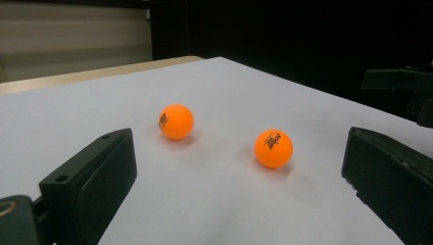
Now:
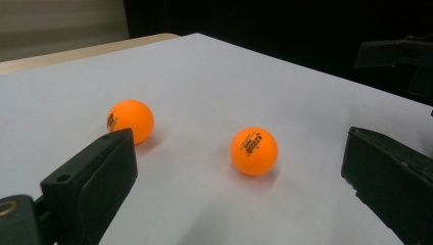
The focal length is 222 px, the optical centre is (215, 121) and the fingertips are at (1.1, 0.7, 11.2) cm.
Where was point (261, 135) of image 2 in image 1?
[280, 134]
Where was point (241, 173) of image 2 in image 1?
[262, 165]
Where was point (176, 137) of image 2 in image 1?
[209, 136]
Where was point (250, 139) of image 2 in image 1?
[272, 137]
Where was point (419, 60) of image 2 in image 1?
[415, 86]
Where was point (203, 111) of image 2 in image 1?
[230, 119]
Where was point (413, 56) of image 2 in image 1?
[409, 82]
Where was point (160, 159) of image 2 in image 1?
[198, 152]
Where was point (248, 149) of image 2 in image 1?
[270, 144]
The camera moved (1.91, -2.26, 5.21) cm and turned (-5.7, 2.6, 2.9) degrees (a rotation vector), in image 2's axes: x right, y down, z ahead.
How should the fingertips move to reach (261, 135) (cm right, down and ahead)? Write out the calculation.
Same point in image 1: (280, 134)
Lens distortion: small
With the camera's turn undone = (280, 134) rotated by (5.7, -2.6, -2.9) degrees = (269, 109)
Parallax in y = 109 - 135 = -26 px
Pixels from centre = 109 - 121 = -12 px
Depth = (focal length · move down - pixels from centre · move ahead) / parallax = (222 · (-2.26) - (-12) · 5.21) / (-26) = (-501.72 - (-62.52)) / (-26) = -439.2 / (-26) = 16.9 cm
Right of the camera = (x - centre x) · depth / focal length = (261 - 215) · 16.9 / 222 = 3.5 cm
Down from the camera = (y - centre y) · depth / focal length = (135 - 121) · 16.9 / 222 = 1.1 cm
Offset = (right, down, depth) - fingertips = (3.5, 1.1, 16.9) - (1.1, 0.7, 11.2) = (2.4, 0.4, 5.7) cm
Is that point where the fingertips would close? no
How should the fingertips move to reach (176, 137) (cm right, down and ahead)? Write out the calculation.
Same point in image 1: (209, 136)
Lens distortion: small
With the camera's turn undone = (209, 136) rotated by (5.7, -2.6, -2.9) degrees = (199, 114)
Parallax in x = 199 - 176 = 23 px
Pixels from centre = 199 - 215 = -16 px
Depth = (focal length · move right - pixels from centre · move ahead) / parallax = (222 · 1.91 - (-16) · 5.21) / 23 = (424.02 - (-83.36)) / 23 = 507.38 / 23 = 22.1 cm
Right of the camera = (x - centre x) · depth / focal length = (176 - 215) · 22.1 / 222 = -3.9 cm
Down from the camera = (y - centre y) · depth / focal length = (137 - 121) · 22.1 / 222 = 1.6 cm
Offset = (right, down, depth) - fingertips = (-3.9, 1.6, 22.1) - (1.1, 0.7, 11.2) = (-5.0, 0.9, 10.9) cm
Is that point where the fingertips would close? no
